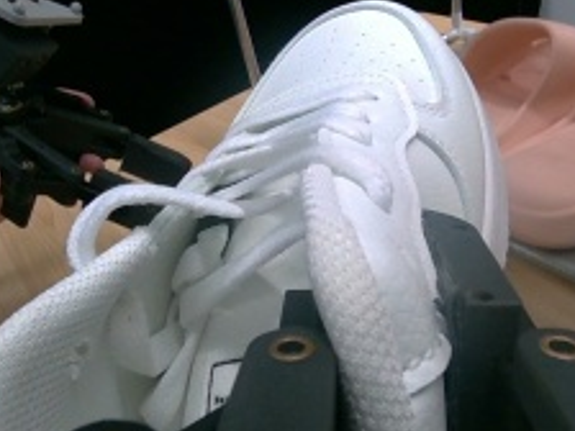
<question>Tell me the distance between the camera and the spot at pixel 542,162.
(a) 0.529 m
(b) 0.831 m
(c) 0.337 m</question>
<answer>(c)</answer>
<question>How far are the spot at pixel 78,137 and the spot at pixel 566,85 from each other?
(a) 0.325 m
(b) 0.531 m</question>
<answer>(a)</answer>
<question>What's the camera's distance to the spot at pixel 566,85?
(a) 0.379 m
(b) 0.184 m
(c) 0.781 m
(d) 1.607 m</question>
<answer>(a)</answer>
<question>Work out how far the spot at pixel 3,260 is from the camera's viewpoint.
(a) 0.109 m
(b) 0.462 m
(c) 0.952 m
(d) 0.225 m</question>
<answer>(b)</answer>
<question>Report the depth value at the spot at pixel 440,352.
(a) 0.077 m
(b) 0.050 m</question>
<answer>(a)</answer>
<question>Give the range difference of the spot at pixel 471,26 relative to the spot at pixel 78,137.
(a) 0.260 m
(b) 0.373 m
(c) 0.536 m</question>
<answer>(a)</answer>
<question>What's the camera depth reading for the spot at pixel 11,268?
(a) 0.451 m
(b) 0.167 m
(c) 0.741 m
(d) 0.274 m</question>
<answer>(a)</answer>
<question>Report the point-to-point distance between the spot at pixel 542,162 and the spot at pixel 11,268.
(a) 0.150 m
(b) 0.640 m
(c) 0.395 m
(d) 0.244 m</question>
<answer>(c)</answer>
